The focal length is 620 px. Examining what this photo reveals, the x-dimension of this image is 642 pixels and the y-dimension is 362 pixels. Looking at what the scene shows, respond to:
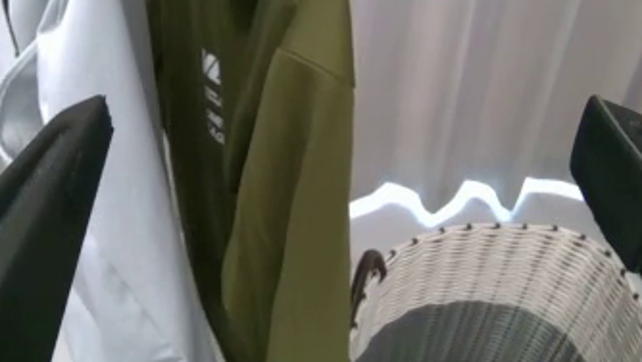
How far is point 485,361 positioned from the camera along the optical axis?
974 mm

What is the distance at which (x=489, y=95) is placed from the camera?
4.480ft

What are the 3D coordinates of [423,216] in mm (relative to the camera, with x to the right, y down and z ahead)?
(254, 85, 1554)

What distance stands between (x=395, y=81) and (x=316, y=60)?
3.528 ft

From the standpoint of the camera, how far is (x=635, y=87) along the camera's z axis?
4.655 feet

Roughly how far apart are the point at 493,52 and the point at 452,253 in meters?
0.622

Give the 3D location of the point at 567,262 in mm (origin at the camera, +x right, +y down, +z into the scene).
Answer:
(332, 108, 852)

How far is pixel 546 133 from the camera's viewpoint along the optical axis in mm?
1473

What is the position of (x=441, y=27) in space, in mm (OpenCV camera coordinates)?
(242, -309, 1235)

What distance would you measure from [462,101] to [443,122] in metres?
0.067

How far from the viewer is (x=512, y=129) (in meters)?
1.448

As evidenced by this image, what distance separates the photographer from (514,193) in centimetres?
158.7

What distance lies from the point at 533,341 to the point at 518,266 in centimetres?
13.4

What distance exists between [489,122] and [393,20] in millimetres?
367

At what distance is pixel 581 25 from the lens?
1278 mm

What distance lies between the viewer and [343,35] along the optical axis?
268mm

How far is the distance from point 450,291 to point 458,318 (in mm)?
67

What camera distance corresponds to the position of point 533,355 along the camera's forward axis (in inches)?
36.59
